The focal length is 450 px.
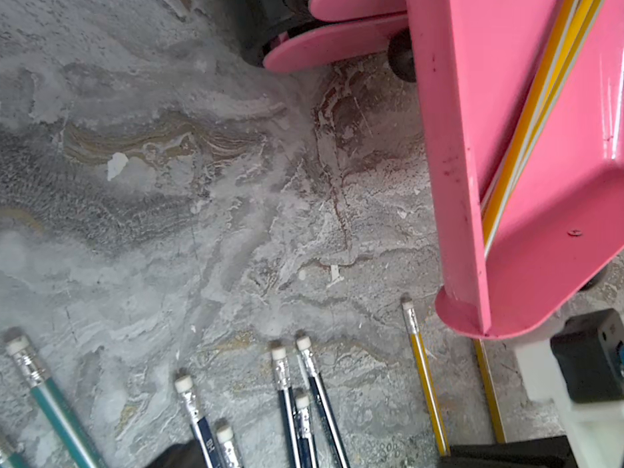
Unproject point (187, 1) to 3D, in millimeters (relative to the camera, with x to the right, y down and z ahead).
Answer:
(-60, -112, 242)

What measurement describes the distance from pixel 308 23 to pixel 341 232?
110mm

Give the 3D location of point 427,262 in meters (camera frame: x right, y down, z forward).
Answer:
(0.077, 0.018, 0.286)

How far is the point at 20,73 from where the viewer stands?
216 millimetres

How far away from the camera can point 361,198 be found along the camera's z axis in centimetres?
27.2

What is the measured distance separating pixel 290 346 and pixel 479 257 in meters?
0.13

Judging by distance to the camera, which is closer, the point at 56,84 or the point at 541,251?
the point at 541,251

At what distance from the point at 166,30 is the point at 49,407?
0.533ft

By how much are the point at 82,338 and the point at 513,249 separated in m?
0.19

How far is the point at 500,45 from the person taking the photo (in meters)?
0.17

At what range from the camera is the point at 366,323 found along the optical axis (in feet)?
0.88

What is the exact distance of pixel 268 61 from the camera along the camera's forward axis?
0.22 m

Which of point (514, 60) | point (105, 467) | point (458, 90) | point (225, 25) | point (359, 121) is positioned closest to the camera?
point (458, 90)

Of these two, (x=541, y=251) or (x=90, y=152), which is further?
(x=90, y=152)

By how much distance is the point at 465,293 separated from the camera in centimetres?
16.4

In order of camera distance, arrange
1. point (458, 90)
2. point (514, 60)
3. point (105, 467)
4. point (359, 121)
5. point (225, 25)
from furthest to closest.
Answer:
point (359, 121) → point (225, 25) → point (105, 467) → point (514, 60) → point (458, 90)

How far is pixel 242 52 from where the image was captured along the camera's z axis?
0.747ft

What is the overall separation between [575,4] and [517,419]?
260 millimetres

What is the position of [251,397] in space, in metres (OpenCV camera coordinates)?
(-0.026, 0.075, 0.241)

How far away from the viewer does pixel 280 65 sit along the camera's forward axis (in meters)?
0.23

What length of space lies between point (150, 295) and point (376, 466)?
15.1 centimetres

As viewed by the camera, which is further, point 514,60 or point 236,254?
point 236,254

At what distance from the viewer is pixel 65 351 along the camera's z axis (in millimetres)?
216
